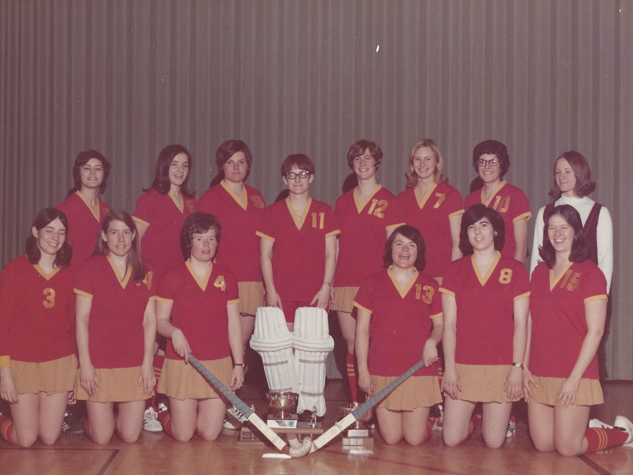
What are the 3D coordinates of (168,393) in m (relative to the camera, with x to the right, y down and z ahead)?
(-0.69, 0.73, 3.28)

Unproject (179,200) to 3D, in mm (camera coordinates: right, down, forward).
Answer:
(-766, -206, 3889)

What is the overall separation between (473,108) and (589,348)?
2478mm

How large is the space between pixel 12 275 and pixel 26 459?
0.83 meters

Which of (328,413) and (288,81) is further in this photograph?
(288,81)

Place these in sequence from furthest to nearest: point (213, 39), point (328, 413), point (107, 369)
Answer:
point (213, 39) > point (328, 413) > point (107, 369)

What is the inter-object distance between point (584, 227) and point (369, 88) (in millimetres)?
2067

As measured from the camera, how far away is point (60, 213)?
3323mm

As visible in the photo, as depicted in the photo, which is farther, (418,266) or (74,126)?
(74,126)

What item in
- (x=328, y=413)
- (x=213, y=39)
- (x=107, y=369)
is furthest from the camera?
(x=213, y=39)

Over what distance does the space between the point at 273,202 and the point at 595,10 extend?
8.81 ft

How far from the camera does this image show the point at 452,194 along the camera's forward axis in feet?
12.4

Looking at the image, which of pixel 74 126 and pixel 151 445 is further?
pixel 74 126

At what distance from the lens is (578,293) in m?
3.12

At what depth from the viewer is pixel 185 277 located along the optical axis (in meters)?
3.32

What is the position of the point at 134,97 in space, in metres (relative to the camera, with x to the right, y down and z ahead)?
(-1.32, -1.01, 5.05)

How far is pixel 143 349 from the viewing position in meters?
3.29

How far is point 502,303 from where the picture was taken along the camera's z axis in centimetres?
322

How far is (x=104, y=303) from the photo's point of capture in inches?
127

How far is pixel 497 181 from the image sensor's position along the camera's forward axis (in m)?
3.82

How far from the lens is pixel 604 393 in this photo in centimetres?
474

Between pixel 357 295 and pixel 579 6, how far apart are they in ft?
10.1

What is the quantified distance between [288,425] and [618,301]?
3028 millimetres
